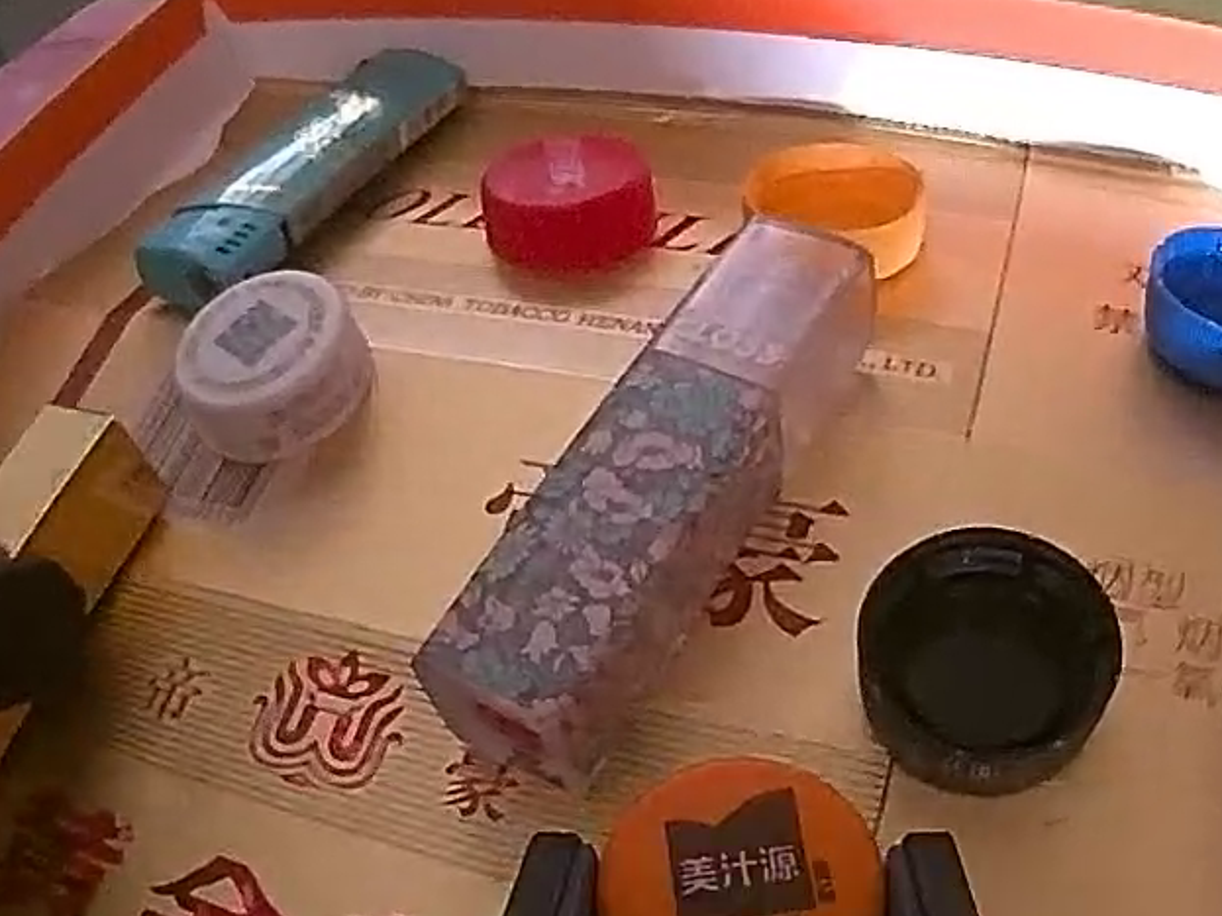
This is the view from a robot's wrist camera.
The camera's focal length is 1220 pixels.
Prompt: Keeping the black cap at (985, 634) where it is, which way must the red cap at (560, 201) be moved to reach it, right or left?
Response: right

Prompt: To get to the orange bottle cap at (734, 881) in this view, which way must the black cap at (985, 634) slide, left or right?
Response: left

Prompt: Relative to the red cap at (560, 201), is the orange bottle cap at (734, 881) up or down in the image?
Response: down

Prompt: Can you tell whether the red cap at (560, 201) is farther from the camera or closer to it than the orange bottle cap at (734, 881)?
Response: farther

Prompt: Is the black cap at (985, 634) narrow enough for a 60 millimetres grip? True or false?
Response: true

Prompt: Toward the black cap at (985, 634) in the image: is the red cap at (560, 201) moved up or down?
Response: down

